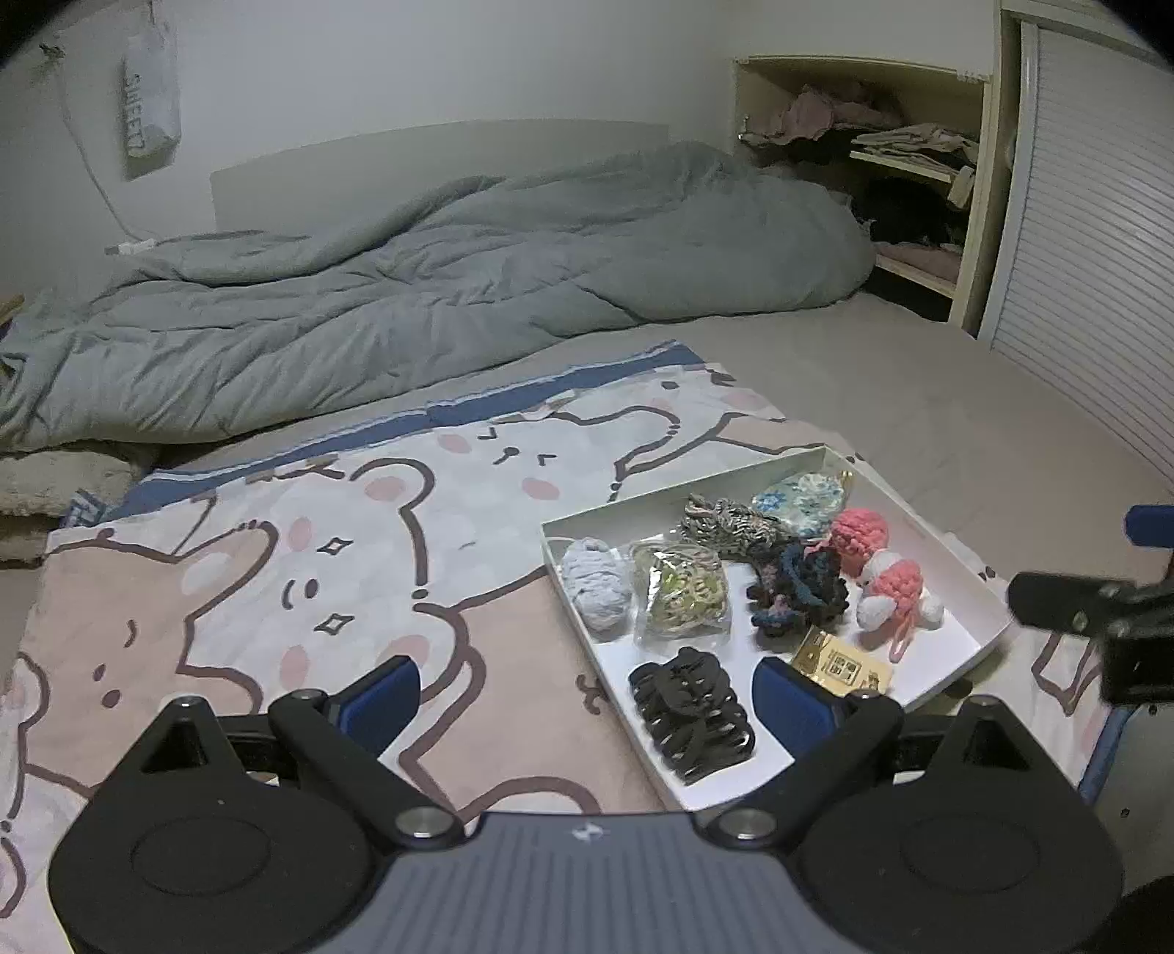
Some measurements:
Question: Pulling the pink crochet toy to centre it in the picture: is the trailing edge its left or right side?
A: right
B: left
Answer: A: right

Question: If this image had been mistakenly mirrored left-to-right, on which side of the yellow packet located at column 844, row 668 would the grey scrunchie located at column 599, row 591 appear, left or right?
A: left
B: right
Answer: B: right

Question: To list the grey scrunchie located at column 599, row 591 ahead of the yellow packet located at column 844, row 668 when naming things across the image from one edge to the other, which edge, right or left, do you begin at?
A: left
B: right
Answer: A: left

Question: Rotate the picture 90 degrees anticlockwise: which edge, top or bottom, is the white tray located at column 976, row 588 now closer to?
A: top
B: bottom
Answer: A: top

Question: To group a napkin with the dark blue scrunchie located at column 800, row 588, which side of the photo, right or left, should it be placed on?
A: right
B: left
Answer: A: right

